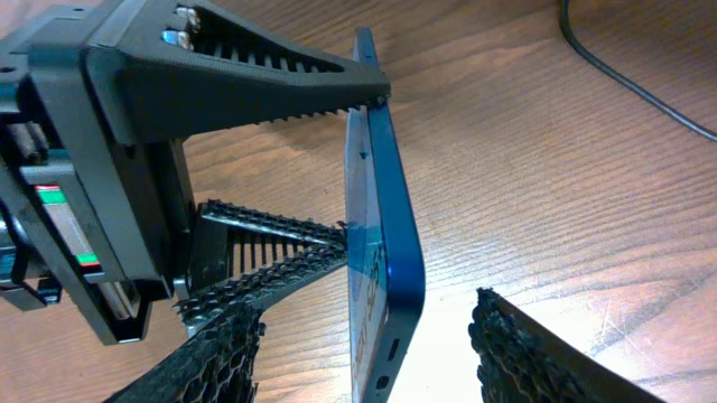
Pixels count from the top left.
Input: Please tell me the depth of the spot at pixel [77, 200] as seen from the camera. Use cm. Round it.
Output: 9
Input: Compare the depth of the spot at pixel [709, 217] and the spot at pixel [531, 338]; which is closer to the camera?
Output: spot at pixel [531, 338]
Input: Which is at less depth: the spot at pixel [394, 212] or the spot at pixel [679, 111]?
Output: spot at pixel [394, 212]
